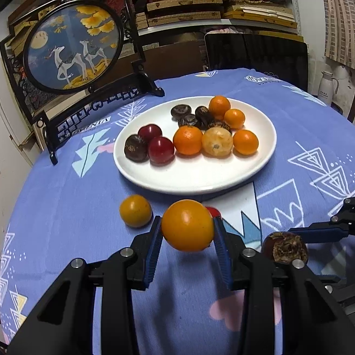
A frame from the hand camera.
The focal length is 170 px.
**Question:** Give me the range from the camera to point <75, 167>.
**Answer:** 31.1 cm

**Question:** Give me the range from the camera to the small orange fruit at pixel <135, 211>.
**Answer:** 17.2 cm

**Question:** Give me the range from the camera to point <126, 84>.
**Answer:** 46.5 cm

